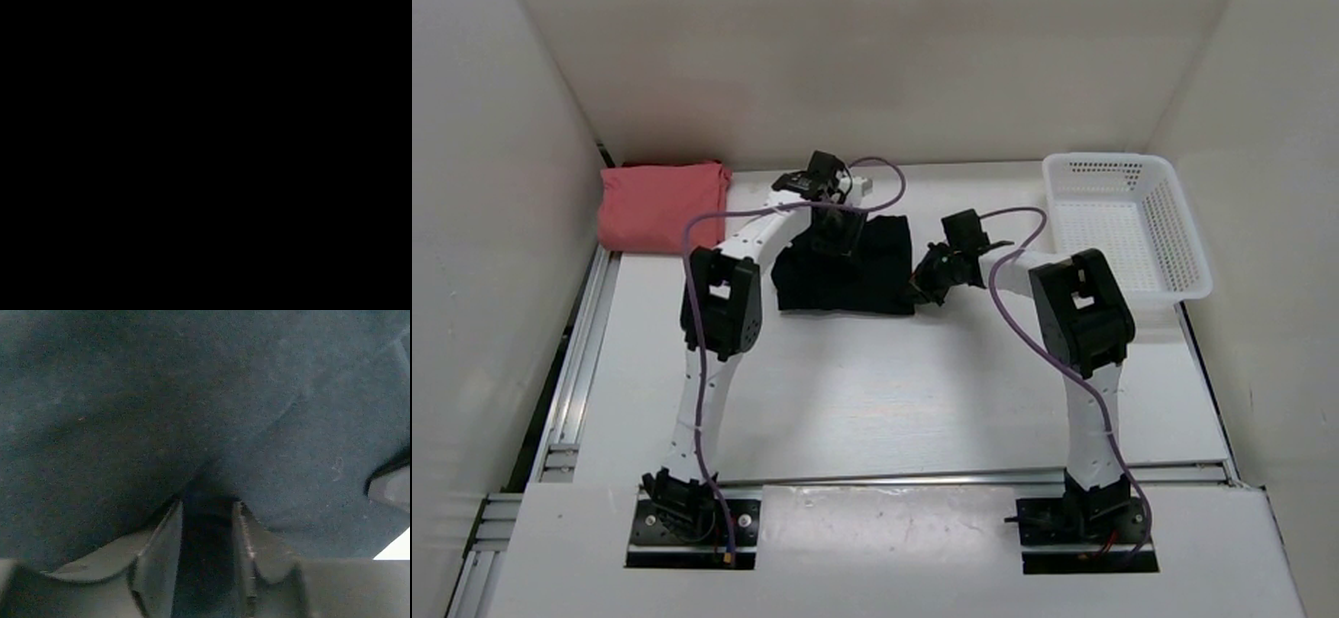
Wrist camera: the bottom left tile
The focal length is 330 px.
Question: How far to the left or right of where the gripper is pointing is the black cloth at (x=207, y=519)? (in centimetres) Use a full sentence.
Answer: The sideways correction needed to align the end effector with the black cloth at (x=207, y=519) is 0.1 cm to the right.

